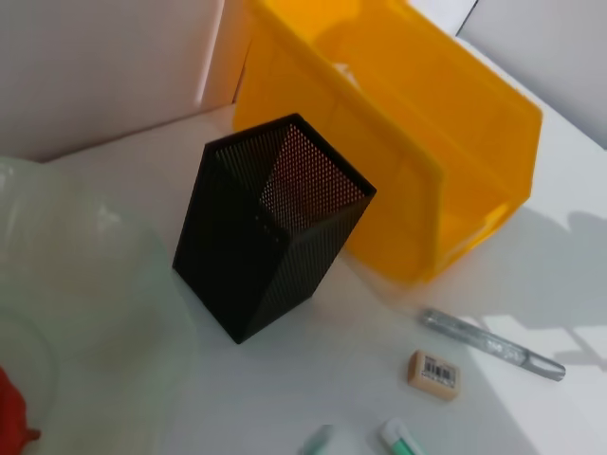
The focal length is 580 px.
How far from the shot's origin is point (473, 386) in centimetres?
40.6

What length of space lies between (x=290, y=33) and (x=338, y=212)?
0.491 feet

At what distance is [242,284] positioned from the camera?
0.332 meters

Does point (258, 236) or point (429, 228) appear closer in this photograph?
point (258, 236)

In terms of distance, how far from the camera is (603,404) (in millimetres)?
435

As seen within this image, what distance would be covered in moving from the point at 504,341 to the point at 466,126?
6.81 inches

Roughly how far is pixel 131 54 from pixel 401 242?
22.4 cm

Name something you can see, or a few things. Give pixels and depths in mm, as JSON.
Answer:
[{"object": "eraser", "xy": [435, 373], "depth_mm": 385}, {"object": "pen holder", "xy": [270, 223], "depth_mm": 291}]

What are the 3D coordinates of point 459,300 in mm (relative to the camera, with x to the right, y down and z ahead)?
(128, 55, 456)

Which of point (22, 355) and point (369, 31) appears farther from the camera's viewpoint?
point (369, 31)

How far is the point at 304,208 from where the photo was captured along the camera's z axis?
37.2 cm

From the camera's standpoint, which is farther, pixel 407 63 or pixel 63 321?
pixel 407 63

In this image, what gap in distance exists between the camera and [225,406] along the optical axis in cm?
33.6

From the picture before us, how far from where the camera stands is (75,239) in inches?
13.16

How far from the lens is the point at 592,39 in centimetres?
68.9

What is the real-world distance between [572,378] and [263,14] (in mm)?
351

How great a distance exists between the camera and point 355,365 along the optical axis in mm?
384

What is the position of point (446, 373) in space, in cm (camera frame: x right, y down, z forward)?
(10.0, 9.6, 38.8)
